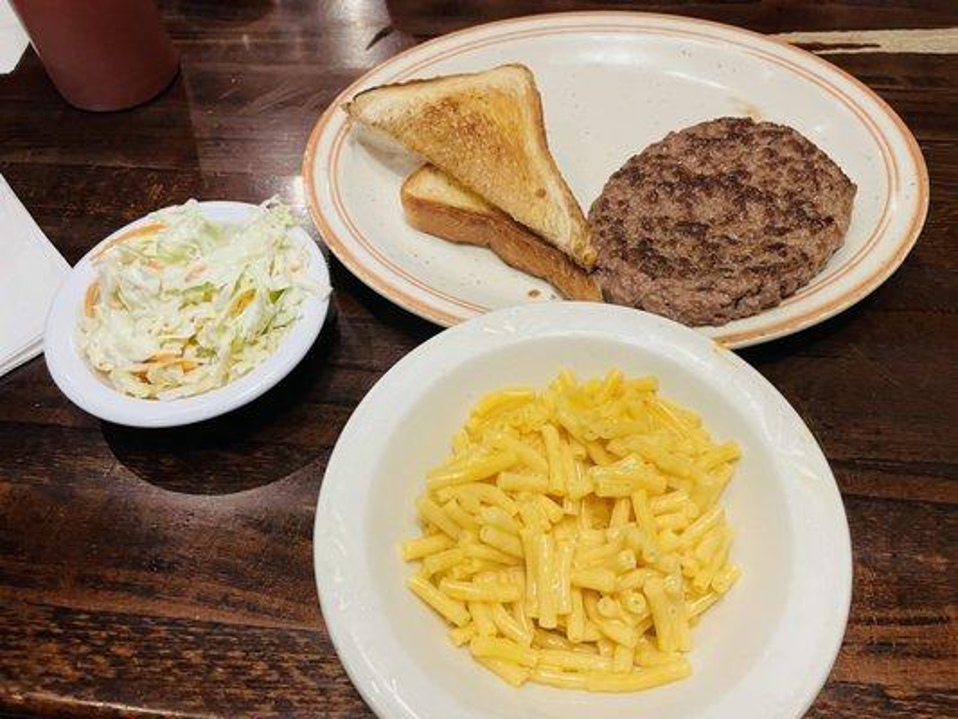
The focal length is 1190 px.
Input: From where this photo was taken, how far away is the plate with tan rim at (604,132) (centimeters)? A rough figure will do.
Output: 61cm
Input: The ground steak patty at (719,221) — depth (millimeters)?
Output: 522mm
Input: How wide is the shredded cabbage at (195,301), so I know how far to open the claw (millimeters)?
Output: 102mm
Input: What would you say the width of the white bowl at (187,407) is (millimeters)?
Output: 113mm
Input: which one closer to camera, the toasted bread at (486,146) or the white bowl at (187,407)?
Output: the white bowl
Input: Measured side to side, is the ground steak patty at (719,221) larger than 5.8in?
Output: no
